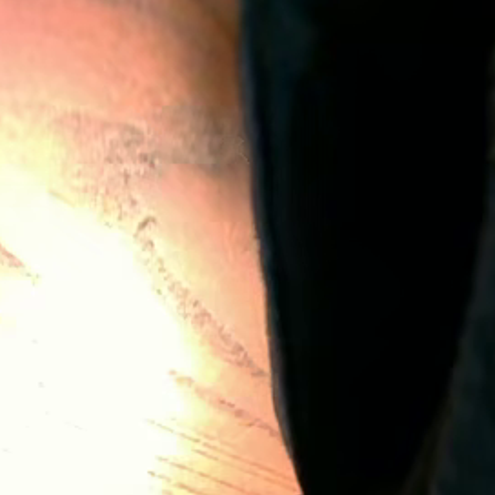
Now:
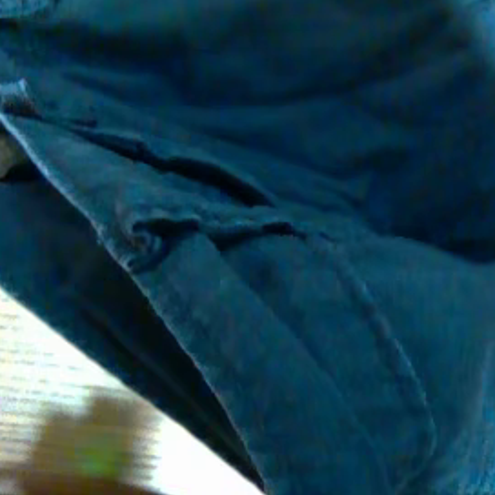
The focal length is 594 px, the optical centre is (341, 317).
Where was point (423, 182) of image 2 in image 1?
out of view
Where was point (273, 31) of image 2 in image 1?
out of view
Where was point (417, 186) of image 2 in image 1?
out of view
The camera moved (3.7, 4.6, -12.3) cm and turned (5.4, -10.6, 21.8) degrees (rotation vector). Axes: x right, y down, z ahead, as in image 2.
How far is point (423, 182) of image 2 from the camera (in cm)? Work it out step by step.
Same point in image 1: out of view, so can't triangulate
Depth by eye ≈ 28.6 cm
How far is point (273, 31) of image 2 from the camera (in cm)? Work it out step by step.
Same point in image 1: out of view, so can't triangulate
Depth by eye ≈ 25.6 cm
